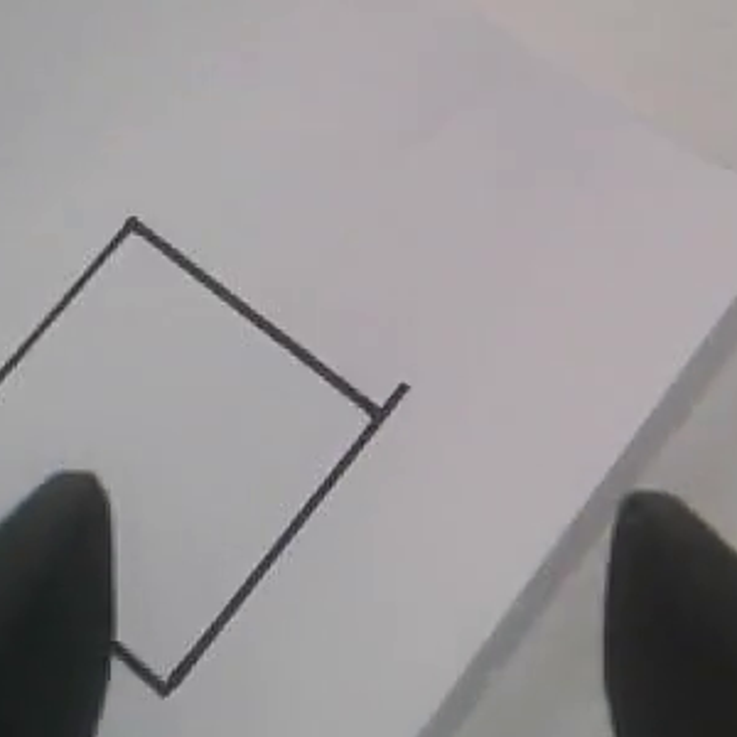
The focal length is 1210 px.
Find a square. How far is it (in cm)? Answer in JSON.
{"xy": [163, 443], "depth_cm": 29.7}
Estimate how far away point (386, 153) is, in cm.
32.2
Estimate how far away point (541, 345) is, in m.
0.302
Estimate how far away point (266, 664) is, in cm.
27.9
